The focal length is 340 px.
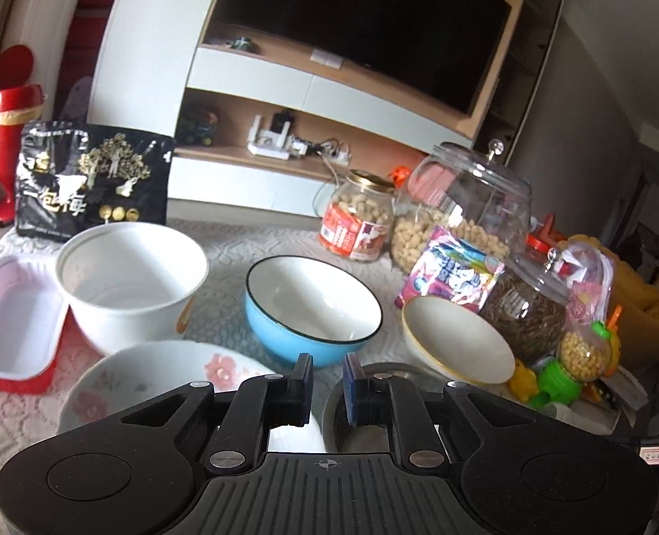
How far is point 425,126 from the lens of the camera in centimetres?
184.2

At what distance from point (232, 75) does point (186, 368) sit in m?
1.49

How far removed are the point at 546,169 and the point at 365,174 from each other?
3.02 meters

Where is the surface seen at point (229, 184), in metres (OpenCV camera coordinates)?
(-0.507, -0.423, 1.633)

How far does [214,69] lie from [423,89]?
48.15 inches

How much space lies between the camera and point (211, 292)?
39.4cm

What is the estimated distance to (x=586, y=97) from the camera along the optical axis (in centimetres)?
237.0

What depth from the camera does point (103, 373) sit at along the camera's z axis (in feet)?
0.67

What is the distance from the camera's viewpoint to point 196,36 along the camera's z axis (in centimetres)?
115.8

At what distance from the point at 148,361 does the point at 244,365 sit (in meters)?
0.08

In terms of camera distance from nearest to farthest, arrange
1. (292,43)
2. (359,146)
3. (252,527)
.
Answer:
(252,527) → (292,43) → (359,146)

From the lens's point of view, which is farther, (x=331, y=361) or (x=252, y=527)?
(x=331, y=361)

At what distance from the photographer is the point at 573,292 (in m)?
0.43

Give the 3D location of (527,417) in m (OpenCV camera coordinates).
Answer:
(0.050, 0.037, 0.068)

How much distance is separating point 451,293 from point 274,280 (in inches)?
10.64

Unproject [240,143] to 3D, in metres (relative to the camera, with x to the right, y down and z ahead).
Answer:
(-0.509, -0.717, 1.814)

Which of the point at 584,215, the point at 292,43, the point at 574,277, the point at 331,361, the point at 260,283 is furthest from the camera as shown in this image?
the point at 584,215

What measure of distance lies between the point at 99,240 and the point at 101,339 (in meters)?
0.11

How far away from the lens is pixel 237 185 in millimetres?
1652

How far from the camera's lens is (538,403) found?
1.255ft

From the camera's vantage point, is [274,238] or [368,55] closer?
[274,238]

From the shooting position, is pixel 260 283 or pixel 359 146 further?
pixel 359 146

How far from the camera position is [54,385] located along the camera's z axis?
20.3 centimetres
